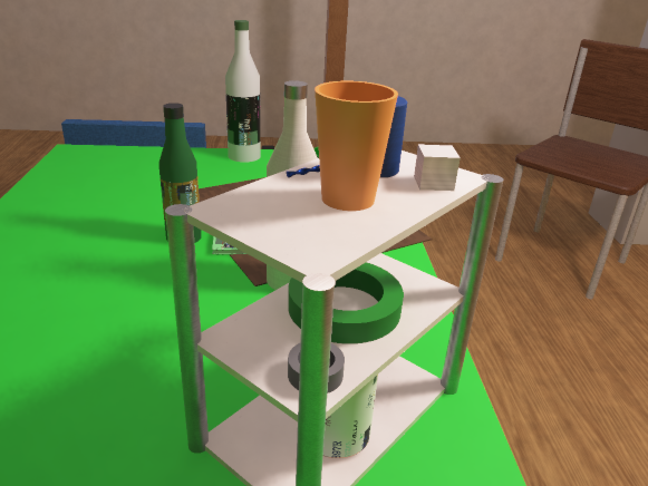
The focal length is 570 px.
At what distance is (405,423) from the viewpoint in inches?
24.64

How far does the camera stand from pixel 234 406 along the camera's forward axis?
2.117ft

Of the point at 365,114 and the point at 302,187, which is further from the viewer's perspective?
the point at 302,187

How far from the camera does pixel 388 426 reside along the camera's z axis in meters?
0.620

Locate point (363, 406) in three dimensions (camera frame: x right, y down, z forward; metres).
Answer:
(0.038, 0.158, 0.549)

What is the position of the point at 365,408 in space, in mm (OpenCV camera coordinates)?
(40, 162, 554)

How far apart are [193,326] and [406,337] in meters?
0.201

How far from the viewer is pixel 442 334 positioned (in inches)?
30.65

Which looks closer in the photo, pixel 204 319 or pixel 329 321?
pixel 329 321

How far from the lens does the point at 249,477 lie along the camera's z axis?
55.4 centimetres

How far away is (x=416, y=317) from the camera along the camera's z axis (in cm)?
57.4

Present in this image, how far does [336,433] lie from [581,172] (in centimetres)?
180.7

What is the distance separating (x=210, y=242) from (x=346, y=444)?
50.2cm

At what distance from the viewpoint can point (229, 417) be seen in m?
0.620

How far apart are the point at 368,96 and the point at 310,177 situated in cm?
9.8

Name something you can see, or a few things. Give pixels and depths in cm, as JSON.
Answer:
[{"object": "cup", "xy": [352, 141], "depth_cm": 43.8}, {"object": "bottle", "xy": [242, 100], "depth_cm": 123.3}, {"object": "block", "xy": [436, 167], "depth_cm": 51.0}]

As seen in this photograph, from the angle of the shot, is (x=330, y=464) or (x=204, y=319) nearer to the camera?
(x=330, y=464)

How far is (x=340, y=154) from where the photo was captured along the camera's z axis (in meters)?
0.446
